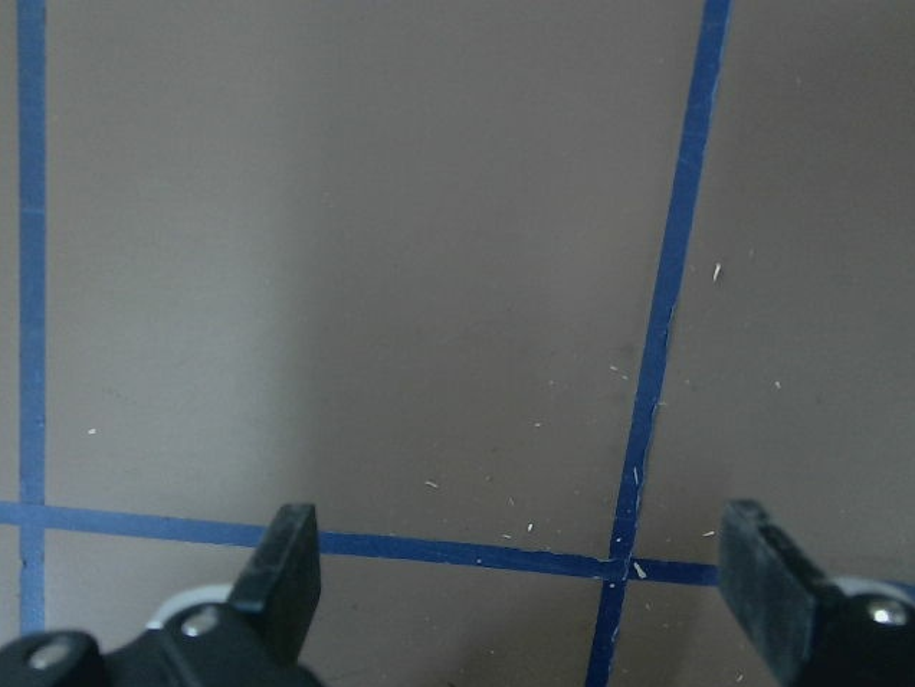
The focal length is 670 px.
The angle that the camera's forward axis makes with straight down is 10°.
